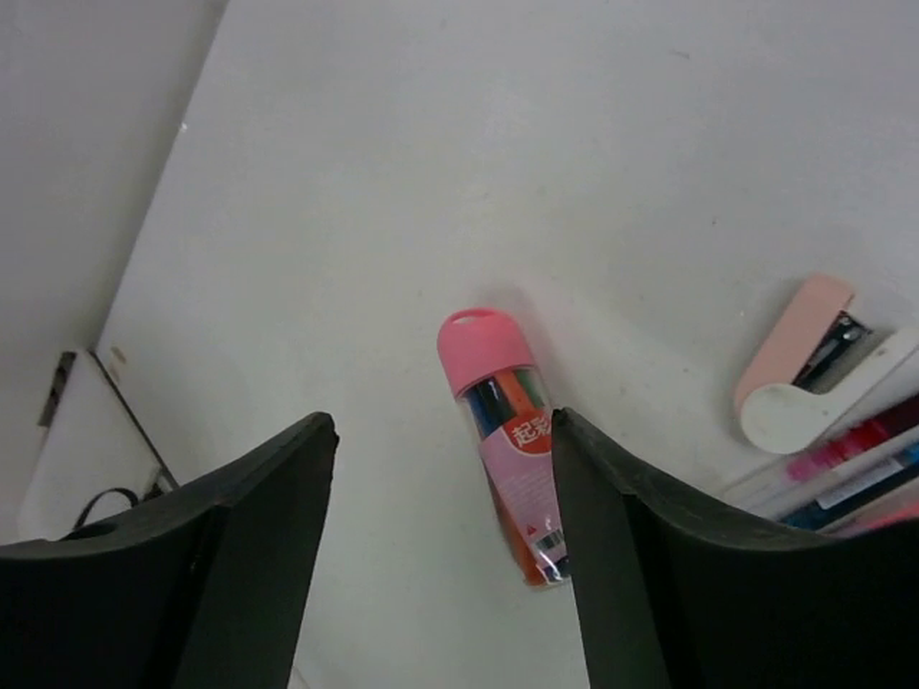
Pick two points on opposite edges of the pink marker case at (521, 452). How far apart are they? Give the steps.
Actual span ~ 12.7 cm
Endpoints: (468, 311), (568, 575)
Span in pixels = sqrt((568 - 468)**2 + (575 - 311)**2) = 282 px
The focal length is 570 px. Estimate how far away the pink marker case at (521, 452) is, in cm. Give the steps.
Distance from the camera = focal length * actual span / span in pixels = 570 * 12.7 / 282 = 25.7 cm
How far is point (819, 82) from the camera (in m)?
0.226
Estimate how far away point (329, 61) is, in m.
0.404
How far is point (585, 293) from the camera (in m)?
0.278
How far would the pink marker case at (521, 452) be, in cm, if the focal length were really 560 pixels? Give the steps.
Distance from the camera = focal length * actual span / span in pixels = 560 * 12.7 / 282 = 25.2 cm
